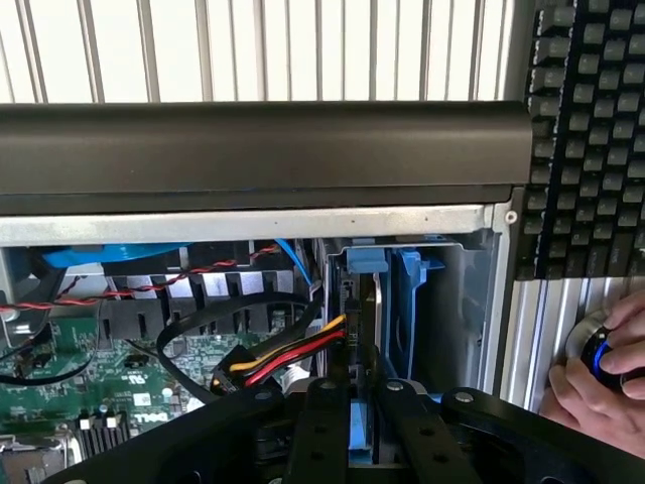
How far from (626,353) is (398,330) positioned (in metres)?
0.230

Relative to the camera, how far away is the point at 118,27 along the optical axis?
0.279 metres

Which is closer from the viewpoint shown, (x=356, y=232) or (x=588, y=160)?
(x=356, y=232)

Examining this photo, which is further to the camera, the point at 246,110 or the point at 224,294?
the point at 224,294

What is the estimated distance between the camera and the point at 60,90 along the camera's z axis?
285 mm

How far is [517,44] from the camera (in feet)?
0.972

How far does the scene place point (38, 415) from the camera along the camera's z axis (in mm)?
326

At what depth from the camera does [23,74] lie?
0.921ft

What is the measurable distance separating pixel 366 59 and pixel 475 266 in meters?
0.192

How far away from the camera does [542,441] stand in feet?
0.272

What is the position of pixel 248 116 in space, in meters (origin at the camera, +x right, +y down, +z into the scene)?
(-0.026, -0.045, 0.138)

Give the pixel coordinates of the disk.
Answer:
(361,418)

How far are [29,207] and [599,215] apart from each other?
36.1 cm

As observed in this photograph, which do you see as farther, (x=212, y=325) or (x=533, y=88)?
(x=533, y=88)

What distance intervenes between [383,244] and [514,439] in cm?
9.1

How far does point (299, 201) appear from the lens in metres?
0.144

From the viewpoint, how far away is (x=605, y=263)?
320 mm

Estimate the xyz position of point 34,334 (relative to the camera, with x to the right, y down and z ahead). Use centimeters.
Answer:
(-12.3, 3.8, 16.7)
